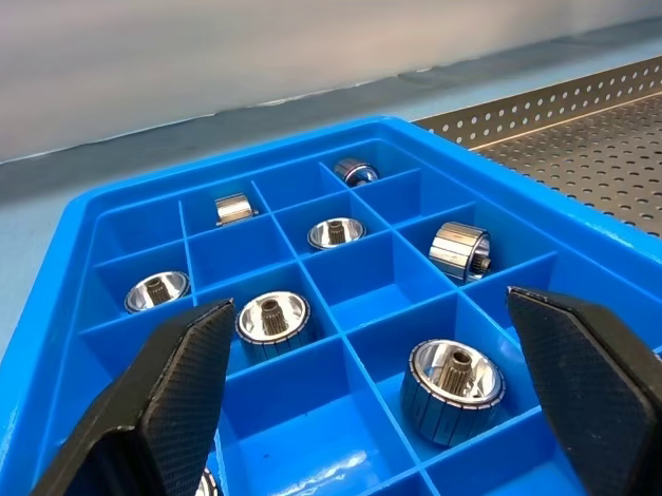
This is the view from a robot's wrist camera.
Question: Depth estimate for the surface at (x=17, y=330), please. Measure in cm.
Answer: It's 16.1 centimeters away.

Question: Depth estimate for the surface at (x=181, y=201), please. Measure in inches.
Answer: 10.7 inches, roughly.

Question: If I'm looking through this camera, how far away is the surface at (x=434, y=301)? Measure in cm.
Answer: 18.1 centimeters or so.

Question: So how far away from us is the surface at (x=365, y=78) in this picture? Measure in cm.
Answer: 60.6 centimeters or so.

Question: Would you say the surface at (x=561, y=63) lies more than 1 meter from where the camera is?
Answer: nope

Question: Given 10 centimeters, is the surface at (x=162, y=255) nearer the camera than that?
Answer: nope

